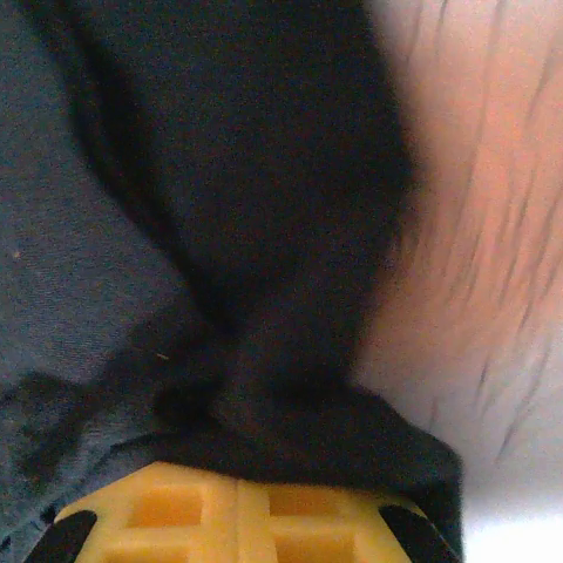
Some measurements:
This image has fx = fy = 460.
Left or right: where is the black cloth at (x=127, y=205) relative to the jaws?
Answer: left
By how much should the gripper move forward to bring its tips level with the black cloth at (x=127, y=205), in millimetres?
Answer: 13
In the camera's picture, would you move the gripper up or down to point at the black cloth at (x=127, y=205)?
Answer: up
